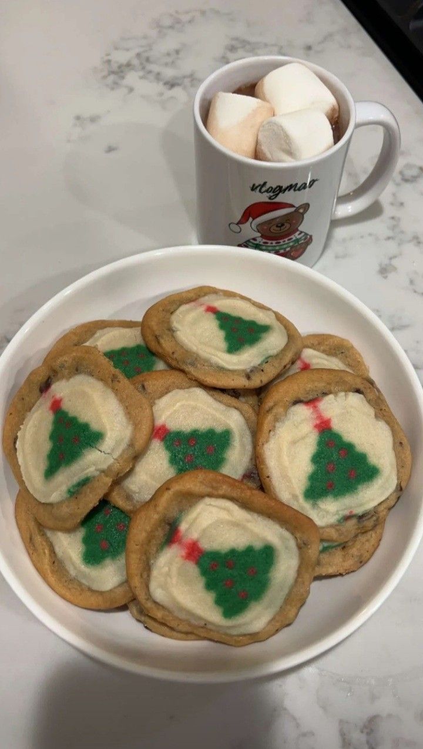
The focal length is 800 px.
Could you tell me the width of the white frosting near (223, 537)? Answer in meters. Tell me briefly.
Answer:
Around 0.060 metres across.
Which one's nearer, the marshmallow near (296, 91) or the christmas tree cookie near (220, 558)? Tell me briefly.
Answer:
The christmas tree cookie sits closer.
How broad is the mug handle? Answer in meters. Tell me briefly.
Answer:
Maybe 0.031 metres.
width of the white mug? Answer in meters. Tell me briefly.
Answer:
Just about 0.112 metres.
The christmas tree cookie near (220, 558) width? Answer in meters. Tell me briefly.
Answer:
0.080 metres, roughly.
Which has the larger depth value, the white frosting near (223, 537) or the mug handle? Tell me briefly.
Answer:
The mug handle is further.
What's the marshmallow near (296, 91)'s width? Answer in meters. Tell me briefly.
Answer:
Best guess: 0.026 metres.
